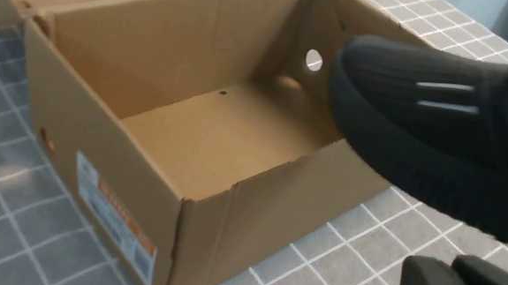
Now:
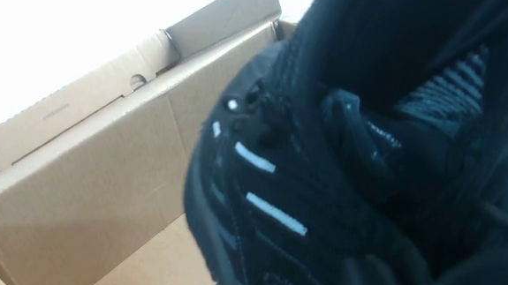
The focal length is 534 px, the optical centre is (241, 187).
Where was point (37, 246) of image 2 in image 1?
[81, 69]
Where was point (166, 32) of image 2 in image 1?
out of view
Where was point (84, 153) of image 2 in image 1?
[146, 8]
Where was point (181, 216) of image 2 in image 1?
[183, 101]
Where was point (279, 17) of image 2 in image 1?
out of view
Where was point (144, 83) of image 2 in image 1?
out of view
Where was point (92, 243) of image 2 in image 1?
[117, 88]
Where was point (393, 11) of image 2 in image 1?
out of view
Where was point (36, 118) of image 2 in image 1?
out of view
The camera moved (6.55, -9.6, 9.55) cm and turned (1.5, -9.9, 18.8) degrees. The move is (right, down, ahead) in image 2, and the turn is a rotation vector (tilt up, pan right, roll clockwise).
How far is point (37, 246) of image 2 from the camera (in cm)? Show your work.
Same point in image 1: (81, 69)
Lens distortion: small
With the camera's turn undone = (81, 69) rotated by (-1.5, 9.9, -18.8) degrees = (151, 128)
Disparity in y = 128 - 246 = -118 px
Pixels from centre = 128 - 187 = -59 px
Depth = (focal length × move down - pixels from centre × move ahead) / disparity = (534 × (-9.6) - (-59) × 9.55) / (-118) = (-5126.4 - (-563.45)) / (-118) = -4562.95 / (-118) = 38.7 cm
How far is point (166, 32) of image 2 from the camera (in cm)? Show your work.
Same point in image 1: out of view, so can't triangulate
Depth by eye ≈ 59.0 cm
